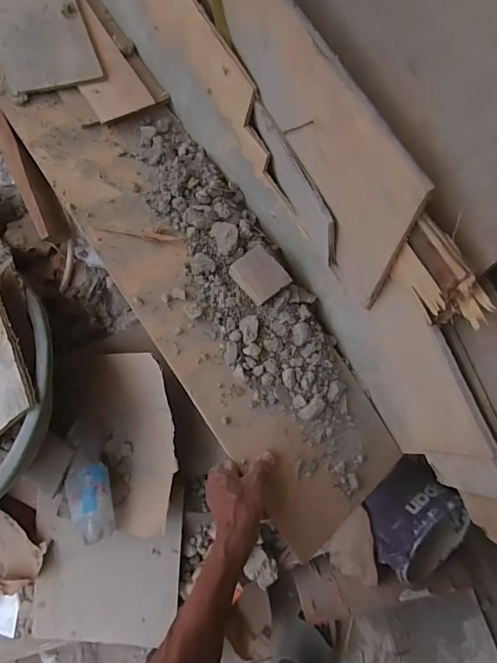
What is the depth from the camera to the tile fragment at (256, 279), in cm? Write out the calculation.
Opposite edges: (243, 255), (277, 293)
Physical size across the line of sight ≈ 7.6 cm
Apparent size = sqrt((277 - 243)^2 + (293 - 255)^2) = 51 px
Focal length ≈ 420 px
Distance from the camera = focal length * physical size / apparent size = 420 * 7.6 / 51 = 62.6 cm
